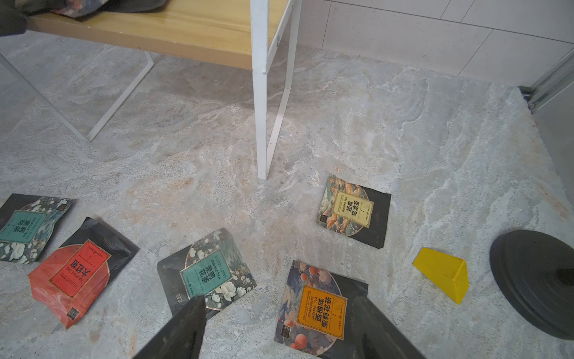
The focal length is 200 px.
Input: Tell me how far into the scene the point at x=275, y=305 sits, measured from the camera. Reply in plain English.
Output: Measured from the camera, the point at x=275, y=305 is 22.4 centimeters away.
Input: Tell me how far into the scene the point at x=337, y=330 sits, measured from the camera. Reply in plain English.
Output: Measured from the camera, the point at x=337, y=330 is 21.3 centimeters away.
Input: Tell me how far into the scene the point at x=88, y=249 sits, measured from the camera. Reply in plain English.
Output: Measured from the camera, the point at x=88, y=249 is 24.1 centimeters away.
Input: Tell me how far into the scene the point at x=164, y=23 sits, measured from the camera. Reply in plain English.
Output: Measured from the camera, the point at x=164, y=23 is 17.1 centimeters away.
Input: Tell me how far into the scene the point at x=73, y=303 sits, measured from the camera. Reply in plain English.
Output: Measured from the camera, the point at x=73, y=303 is 21.6 centimeters away.
Input: Tell me how far into the scene the point at x=101, y=116 sits, measured from the camera. Reply in plain English.
Output: Measured from the camera, the point at x=101, y=116 is 35.2 centimeters away.
Input: Could you estimate how far the point at x=218, y=110 is from the camera? Reply in plain English.
Output: The distance from the camera to the point at x=218, y=110 is 36.3 centimeters.
Input: What's the distance between the point at x=164, y=23 and the point at x=275, y=305? Reply in plain English.
Output: The point at x=275, y=305 lies at a distance from the point at x=164, y=23 of about 27.4 centimeters.
